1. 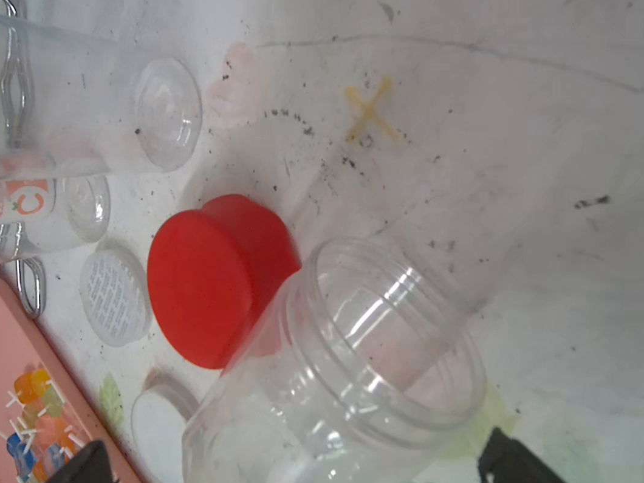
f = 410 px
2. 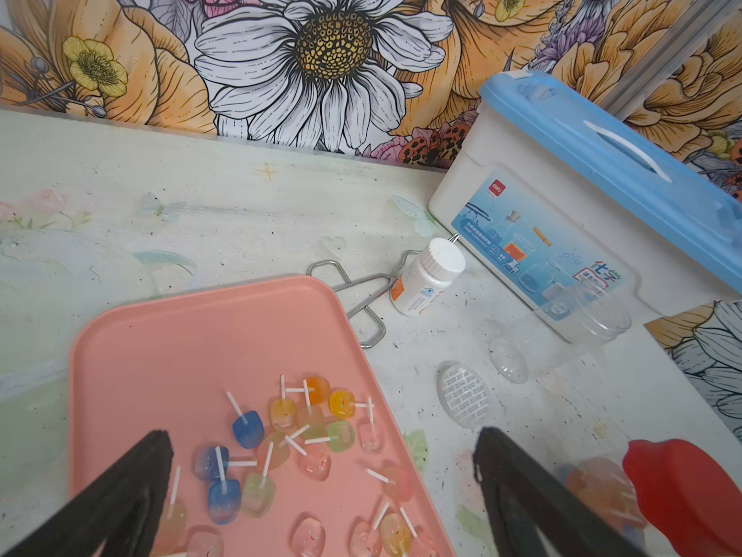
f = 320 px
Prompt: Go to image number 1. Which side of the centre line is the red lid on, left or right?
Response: left

